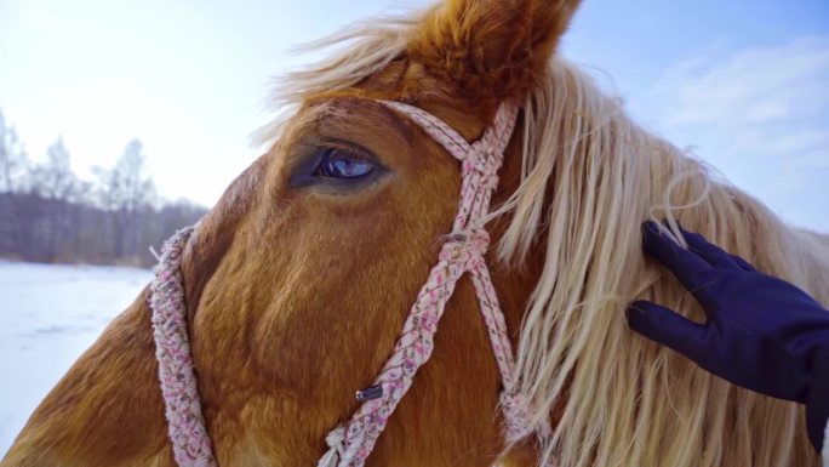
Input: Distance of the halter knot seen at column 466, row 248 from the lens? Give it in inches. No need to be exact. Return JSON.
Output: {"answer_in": 17}
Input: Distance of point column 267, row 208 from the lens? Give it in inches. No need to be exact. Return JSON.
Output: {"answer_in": 18}
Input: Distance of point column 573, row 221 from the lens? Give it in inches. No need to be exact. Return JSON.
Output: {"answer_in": 17}
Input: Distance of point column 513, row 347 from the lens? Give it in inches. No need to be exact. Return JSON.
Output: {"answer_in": 17}
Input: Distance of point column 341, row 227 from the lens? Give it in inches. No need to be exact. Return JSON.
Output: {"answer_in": 17}
